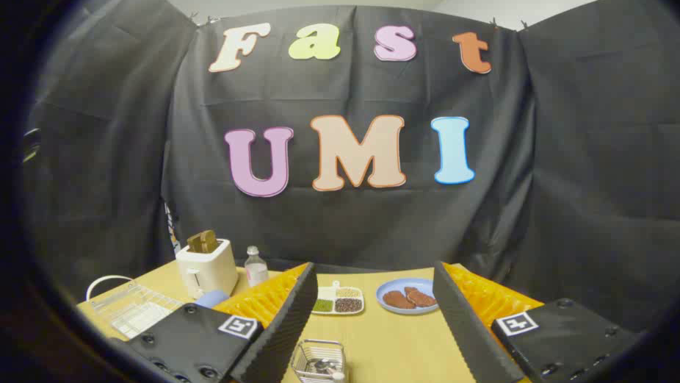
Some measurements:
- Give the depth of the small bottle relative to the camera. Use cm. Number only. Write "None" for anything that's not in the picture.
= 57.8
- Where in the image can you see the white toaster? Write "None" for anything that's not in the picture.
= (205, 267)
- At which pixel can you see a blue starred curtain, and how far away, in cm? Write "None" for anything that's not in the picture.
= None
